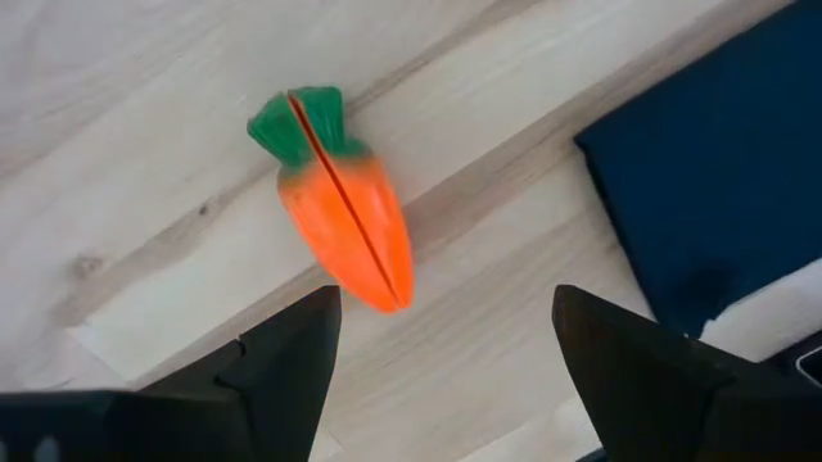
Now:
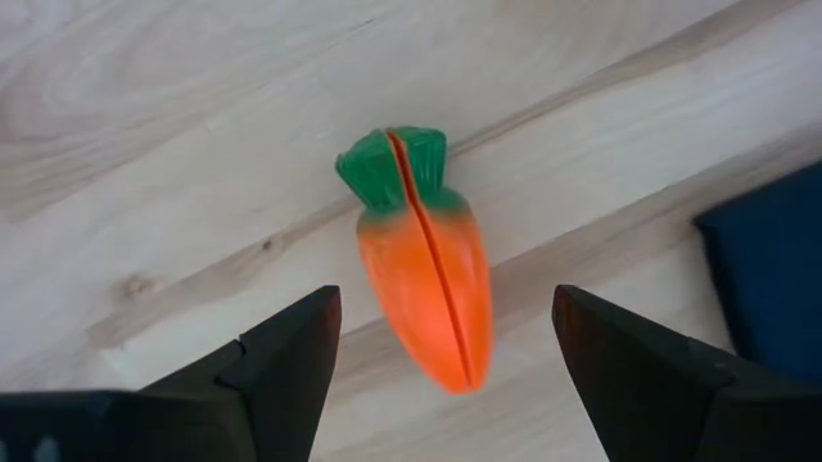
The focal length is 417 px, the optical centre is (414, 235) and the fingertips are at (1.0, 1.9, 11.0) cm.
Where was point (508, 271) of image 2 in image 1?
[420, 206]
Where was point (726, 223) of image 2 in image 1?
[598, 142]
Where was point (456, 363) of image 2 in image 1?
[381, 288]
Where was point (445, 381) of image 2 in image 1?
[375, 303]
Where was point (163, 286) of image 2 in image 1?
[113, 262]
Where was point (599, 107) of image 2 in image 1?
[478, 49]
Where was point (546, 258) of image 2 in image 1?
[452, 190]
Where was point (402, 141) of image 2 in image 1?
[300, 102]
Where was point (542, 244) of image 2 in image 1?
[447, 178]
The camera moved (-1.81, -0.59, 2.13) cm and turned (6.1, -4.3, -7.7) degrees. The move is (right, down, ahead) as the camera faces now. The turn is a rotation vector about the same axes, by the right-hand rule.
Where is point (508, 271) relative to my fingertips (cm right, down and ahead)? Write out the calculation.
In image 1: (420, 206)
Lens distortion: small
With the camera's turn undone = (420, 206) rotated by (-6.1, 4.3, 7.7) degrees = (452, 253)
Parallax in x = 452 - 508 = -56 px
Pixels from centre = 452 - 414 = 38 px
Depth = (focal length × move right - pixels from centre × move ahead) / parallax = (417 × (-1.81) - 38 × 2.13) / (-56) = (-754.77 - 80.94) / (-56) = -835.71 / (-56) = 14.9 cm
Right of the camera = (x - centre x) × depth / focal length = (508 - 414) × 14.9 / 417 = 3.4 cm
Down from the camera = (y - centre y) × depth / focal length = (271 - 235) × 14.9 / 417 = 1.3 cm
Offset = (right, down, depth) - fingertips = (3.4, 1.3, 14.9) - (1.0, 1.9, 11.0) = (2.4, -0.6, 3.9) cm
Between the fingers? no
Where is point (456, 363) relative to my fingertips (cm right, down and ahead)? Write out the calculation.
In image 1: (381, 288)
Lens distortion: small
With the camera's turn undone = (381, 288) rotated by (-6.1, 4.3, 7.7) degrees = (402, 331)
Parallax in x = 402 - 456 = -54 px
Pixels from centre = 402 - 414 = -12 px
Depth = (focal length × move right - pixels from centre × move ahead) / parallax = (417 × (-1.81) - (-12) × 2.13) / (-54) = (-754.77 - (-25.56)) / (-54) = -729.21 / (-54) = 13.5 cm
Right of the camera = (x - centre x) × depth / focal length = (456 - 414) × 13.5 / 417 = 1.4 cm
Down from the camera = (y - centre y) × depth / focal length = (363 - 235) × 13.5 / 417 = 4.1 cm
Offset = (right, down, depth) - fingertips = (1.4, 4.1, 13.5) - (1.0, 1.9, 11.0) = (0.4, 2.2, 2.5) cm
Between the fingers? no
